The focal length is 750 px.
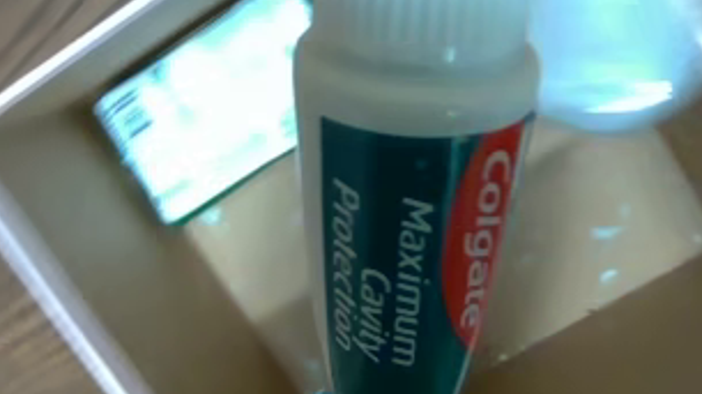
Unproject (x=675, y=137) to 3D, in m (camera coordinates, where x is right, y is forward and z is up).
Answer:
(0.123, 0.278, 0.023)

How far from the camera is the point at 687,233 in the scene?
292 millimetres

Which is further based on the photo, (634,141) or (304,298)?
(304,298)

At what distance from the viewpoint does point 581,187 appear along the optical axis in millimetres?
291

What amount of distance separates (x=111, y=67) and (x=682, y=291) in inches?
8.68

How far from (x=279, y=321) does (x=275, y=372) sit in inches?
0.80

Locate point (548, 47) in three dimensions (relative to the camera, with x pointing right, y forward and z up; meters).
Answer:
(0.049, 0.182, 0.037)

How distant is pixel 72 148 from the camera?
258 mm

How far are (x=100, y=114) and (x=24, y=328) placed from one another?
106 mm

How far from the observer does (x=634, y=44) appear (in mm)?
180

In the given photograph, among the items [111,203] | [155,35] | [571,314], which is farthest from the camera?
[571,314]

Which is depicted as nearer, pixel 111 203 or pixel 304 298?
pixel 111 203

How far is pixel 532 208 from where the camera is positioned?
0.967 ft

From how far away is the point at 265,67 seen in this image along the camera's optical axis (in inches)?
10.20

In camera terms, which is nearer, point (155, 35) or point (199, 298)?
point (155, 35)

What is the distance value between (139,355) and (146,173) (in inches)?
2.89

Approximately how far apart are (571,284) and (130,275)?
0.170 metres

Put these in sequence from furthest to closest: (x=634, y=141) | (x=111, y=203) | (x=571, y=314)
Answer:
(x=571, y=314) → (x=634, y=141) → (x=111, y=203)

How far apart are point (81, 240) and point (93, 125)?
64 millimetres

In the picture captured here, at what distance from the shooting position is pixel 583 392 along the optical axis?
0.260 meters

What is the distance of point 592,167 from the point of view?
0.288 m

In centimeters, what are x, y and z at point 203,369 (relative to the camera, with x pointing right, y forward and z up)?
(-5.0, 26.0, -5.9)

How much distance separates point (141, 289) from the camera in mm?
251
